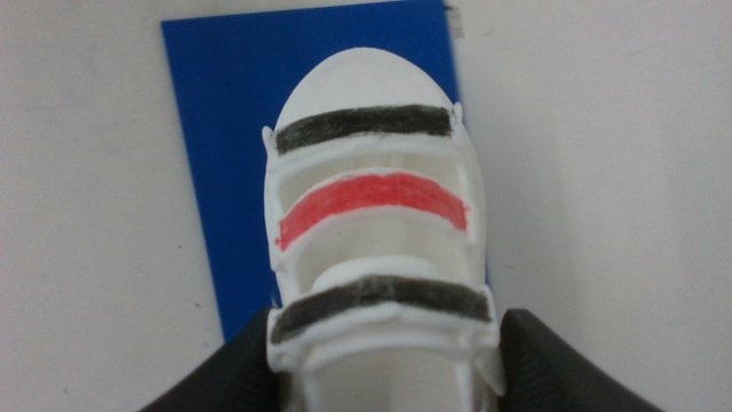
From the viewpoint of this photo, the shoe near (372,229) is 0.098 m away.
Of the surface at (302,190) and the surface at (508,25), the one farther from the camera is the surface at (508,25).
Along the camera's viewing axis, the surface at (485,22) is 0.196 m out.
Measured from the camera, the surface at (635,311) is 0.210 m away.
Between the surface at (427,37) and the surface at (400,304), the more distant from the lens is the surface at (427,37).
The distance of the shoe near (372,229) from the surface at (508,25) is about 0.135 m.
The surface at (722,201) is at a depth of 0.220 m.
